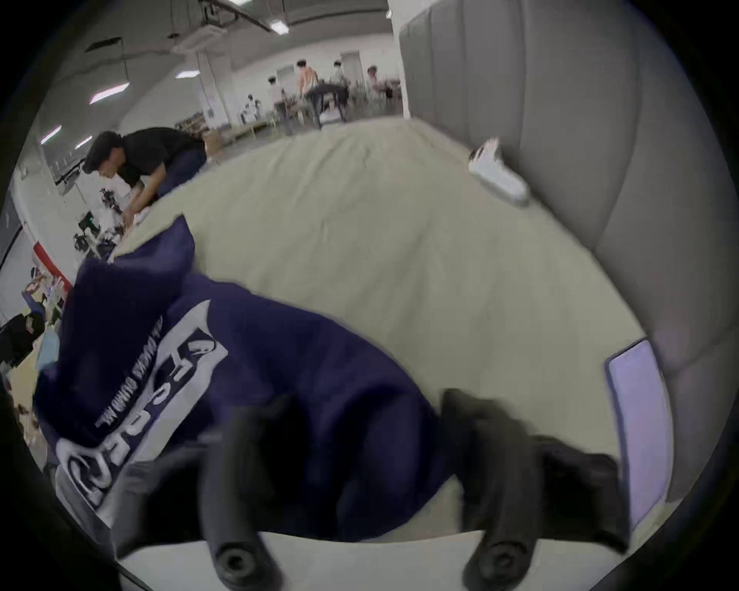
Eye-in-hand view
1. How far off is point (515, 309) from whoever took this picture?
About 0.119 meters
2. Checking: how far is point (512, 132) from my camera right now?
About 0.200 meters
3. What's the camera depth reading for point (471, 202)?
About 0.191 meters
